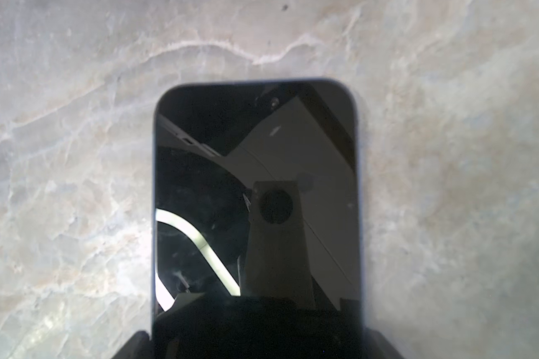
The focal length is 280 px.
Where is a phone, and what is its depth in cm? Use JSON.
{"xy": [257, 330], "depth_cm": 9.8}
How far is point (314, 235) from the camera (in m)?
0.100
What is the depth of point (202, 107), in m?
0.110
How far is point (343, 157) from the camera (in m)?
0.101
